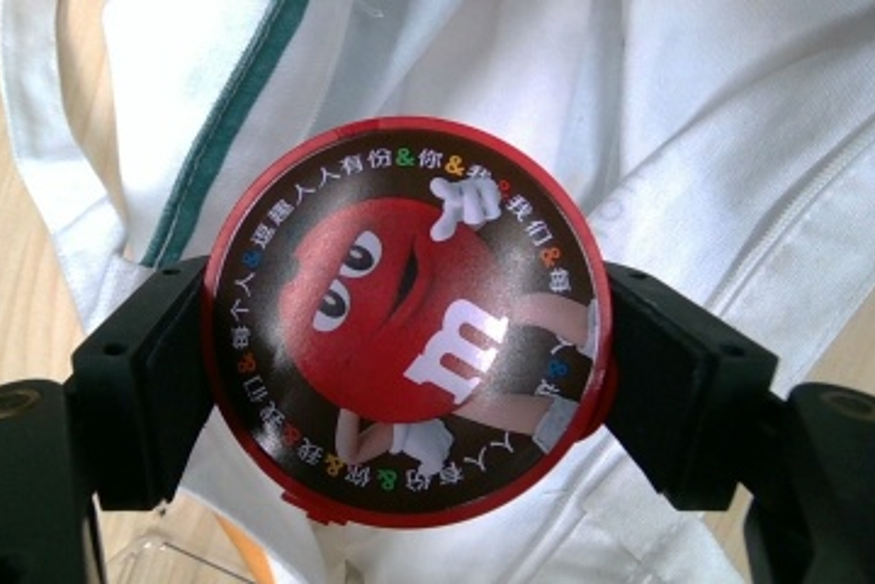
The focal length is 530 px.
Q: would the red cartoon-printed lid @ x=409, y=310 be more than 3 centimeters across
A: yes
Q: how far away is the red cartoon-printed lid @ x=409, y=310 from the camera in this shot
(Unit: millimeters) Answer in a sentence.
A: Measured from the camera, the red cartoon-printed lid @ x=409, y=310 is 76 millimeters away.
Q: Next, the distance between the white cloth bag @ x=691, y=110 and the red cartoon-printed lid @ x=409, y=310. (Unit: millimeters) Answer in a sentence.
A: The white cloth bag @ x=691, y=110 and the red cartoon-printed lid @ x=409, y=310 sit about 178 millimeters from each other.
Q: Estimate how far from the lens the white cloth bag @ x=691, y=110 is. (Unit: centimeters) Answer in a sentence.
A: Along the camera's viewing axis, the white cloth bag @ x=691, y=110 is 19.3 centimeters out.
